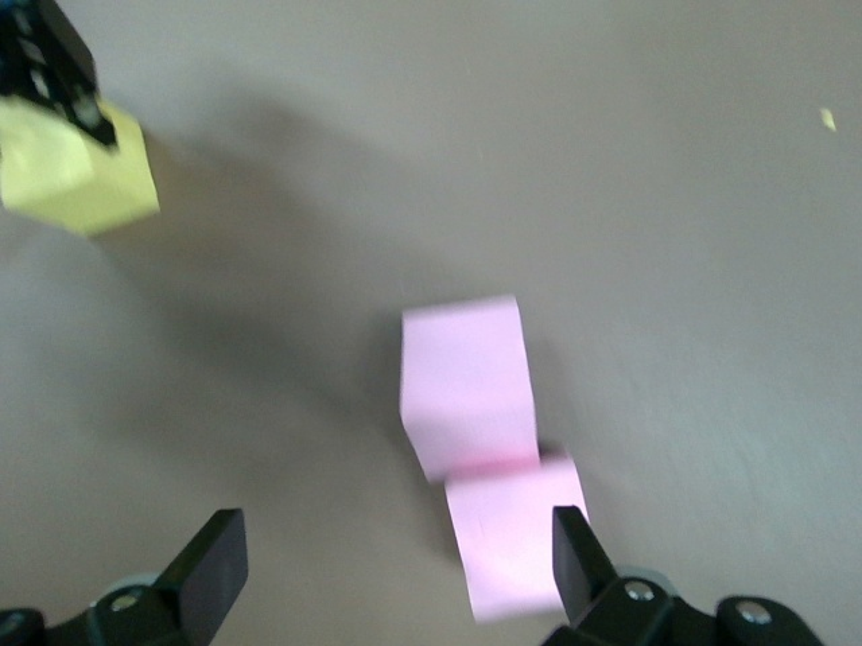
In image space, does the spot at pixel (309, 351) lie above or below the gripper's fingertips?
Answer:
above
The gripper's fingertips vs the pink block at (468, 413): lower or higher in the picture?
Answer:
lower
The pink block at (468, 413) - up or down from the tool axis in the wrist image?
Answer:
up
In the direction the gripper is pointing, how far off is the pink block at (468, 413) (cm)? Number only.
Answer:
7.5
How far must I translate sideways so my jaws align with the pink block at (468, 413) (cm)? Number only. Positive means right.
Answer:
2.7
